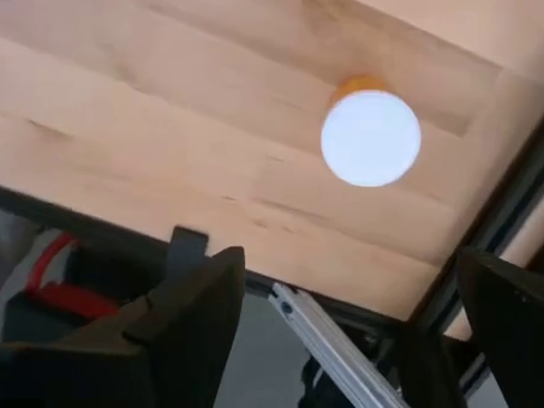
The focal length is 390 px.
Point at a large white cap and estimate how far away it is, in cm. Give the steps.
Position in the image: (371, 130)
Edges: (321, 138), (420, 138)
Span in pixels = 420 - 321 = 99 px
Real span ≈ 4.4 cm
Distance = focal length * real span / span in pixels = 390 * 4.4 / 99 = 17.3 cm
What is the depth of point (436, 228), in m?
0.270
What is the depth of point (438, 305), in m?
0.284
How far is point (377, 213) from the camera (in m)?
0.267
